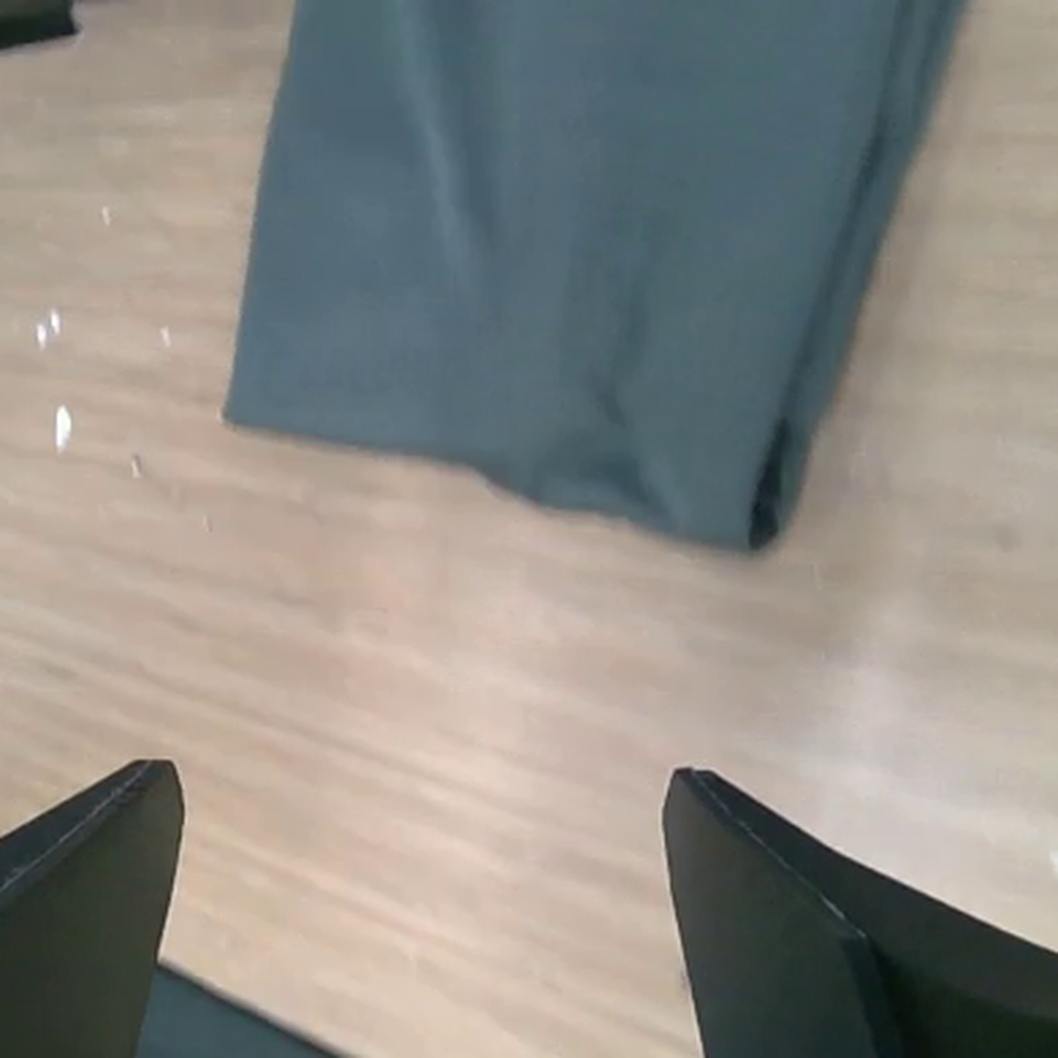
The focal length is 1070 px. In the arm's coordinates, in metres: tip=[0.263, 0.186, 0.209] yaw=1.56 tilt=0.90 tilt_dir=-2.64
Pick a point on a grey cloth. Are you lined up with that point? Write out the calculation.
Grey cloth: at (568, 237)
Going straight down, the gripper lands at: (770, 645)
Offset right in the picture: about -0.056 m
Offset up in the picture: about 0.118 m
Picture right, in the arm's axes = (cos(yaw), sin(yaw)) = (cos(1.56), sin(1.56)) = (0.011, 1.000)
Picture up, in the arm's axes = (-sin(yaw), cos(yaw)) = (-1.000, 0.011)
Move = offset right * picture right + offset up * picture up = -0.056 * (0.011, 1.000) + 0.118 * (-1.000, 0.011) = (-0.119, -0.055) m
New position = tip + move = (0.263, 0.186) + (-0.119, -0.055) = (0.144, 0.131) m
Distance to move = sqrt((-0.119)^2 + (-0.055)^2) = 0.131 m
Lined up (within 0.02 m)? 0.131 >= 0.02, so no
